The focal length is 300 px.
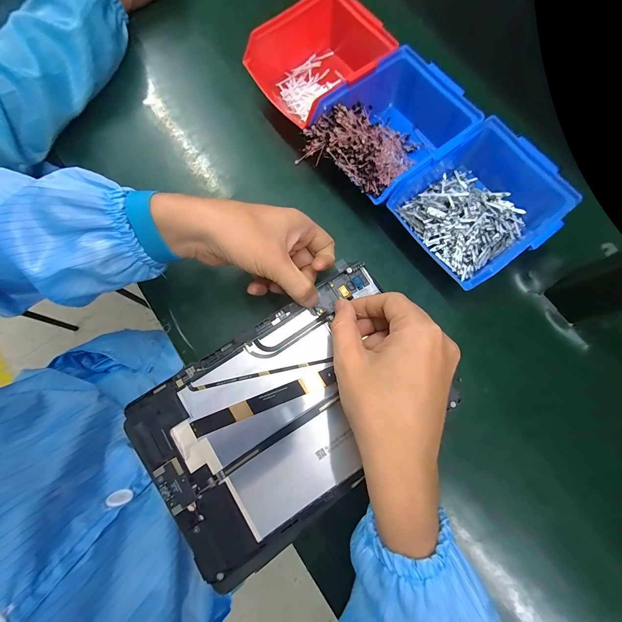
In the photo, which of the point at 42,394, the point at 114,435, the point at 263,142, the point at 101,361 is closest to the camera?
the point at 42,394

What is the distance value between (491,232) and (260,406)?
28.9 centimetres

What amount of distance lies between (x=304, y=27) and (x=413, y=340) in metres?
0.394

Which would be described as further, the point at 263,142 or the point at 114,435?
the point at 263,142

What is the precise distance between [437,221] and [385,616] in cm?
32.1

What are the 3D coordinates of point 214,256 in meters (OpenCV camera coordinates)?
(-0.079, -0.044, 0.245)

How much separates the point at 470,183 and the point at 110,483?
483mm

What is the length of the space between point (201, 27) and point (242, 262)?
410 millimetres

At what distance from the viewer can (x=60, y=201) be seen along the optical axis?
0.694 feet

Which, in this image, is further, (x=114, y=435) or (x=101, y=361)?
(x=101, y=361)

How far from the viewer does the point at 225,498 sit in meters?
0.231

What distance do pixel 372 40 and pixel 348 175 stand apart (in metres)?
0.236

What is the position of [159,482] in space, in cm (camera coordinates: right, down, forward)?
(-11.8, 13.4, 23.2)

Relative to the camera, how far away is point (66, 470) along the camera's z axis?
23.2 cm

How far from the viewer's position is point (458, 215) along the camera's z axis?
1.040ft

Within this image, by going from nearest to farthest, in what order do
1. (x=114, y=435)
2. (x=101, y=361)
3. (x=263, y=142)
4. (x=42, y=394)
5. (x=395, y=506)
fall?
(x=395, y=506), (x=42, y=394), (x=114, y=435), (x=263, y=142), (x=101, y=361)

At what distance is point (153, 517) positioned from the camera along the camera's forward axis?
0.856 feet

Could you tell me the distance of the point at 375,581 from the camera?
0.176m

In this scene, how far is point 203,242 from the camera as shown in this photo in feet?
0.766

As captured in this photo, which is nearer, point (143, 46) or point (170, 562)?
point (170, 562)

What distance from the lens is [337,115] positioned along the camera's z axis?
312 millimetres

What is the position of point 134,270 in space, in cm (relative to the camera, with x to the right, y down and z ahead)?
(-14.7, -3.4, 24.9)

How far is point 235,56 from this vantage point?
390 millimetres
